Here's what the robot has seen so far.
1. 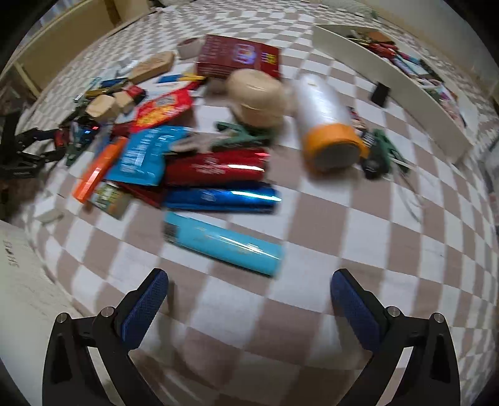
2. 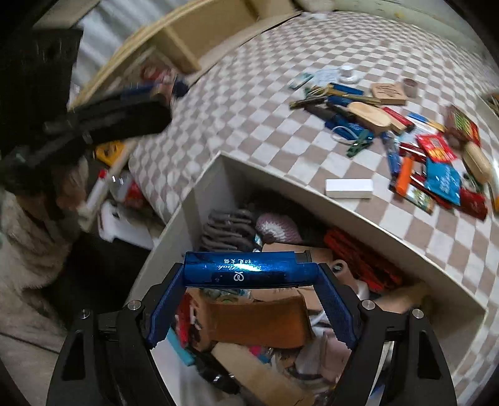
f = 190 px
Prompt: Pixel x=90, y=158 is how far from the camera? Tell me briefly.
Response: I'd estimate 514 millimetres.

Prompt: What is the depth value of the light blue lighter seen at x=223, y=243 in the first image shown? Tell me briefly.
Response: 121 millimetres.

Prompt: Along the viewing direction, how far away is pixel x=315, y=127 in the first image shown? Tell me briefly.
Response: Approximately 118 millimetres.

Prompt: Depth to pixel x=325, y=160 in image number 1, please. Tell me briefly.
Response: Estimated at 134 millimetres.

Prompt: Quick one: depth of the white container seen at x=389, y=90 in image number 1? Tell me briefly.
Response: 178 millimetres or so.

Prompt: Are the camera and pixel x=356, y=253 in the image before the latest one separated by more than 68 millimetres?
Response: Yes.

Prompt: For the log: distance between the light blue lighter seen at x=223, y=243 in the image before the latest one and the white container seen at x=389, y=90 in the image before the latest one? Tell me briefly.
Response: I get 297 millimetres.

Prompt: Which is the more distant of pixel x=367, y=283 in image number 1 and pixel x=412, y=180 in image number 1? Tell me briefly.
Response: Pixel x=412, y=180 in image number 1 is further.

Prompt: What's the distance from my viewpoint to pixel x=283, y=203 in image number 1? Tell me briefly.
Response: About 138 millimetres from the camera.

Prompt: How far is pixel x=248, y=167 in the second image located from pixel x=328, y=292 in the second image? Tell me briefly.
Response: That's roughly 137 millimetres.

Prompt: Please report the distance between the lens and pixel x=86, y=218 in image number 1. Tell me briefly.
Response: Maybe 143 millimetres.

